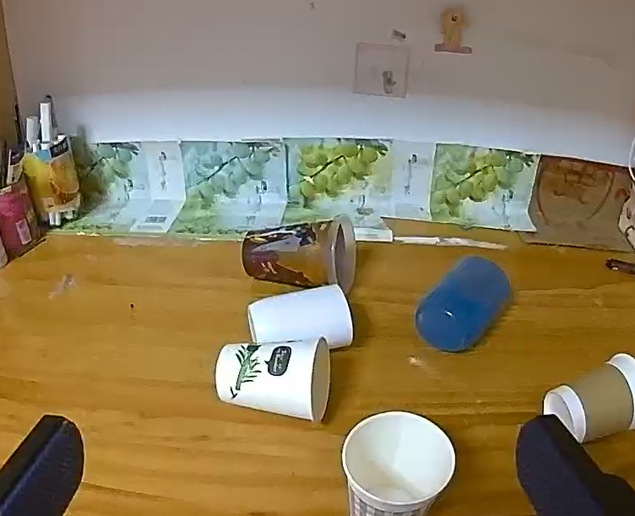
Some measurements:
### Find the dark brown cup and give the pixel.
298,253

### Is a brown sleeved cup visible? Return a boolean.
True

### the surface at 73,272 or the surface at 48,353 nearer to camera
surface at 48,353

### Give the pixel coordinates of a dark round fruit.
No dark round fruit in view

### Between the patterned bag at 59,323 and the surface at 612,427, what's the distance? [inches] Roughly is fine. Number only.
No patterned bag visible

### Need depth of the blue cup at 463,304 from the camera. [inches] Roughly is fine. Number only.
19

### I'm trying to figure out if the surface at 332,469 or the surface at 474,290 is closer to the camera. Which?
surface at 332,469

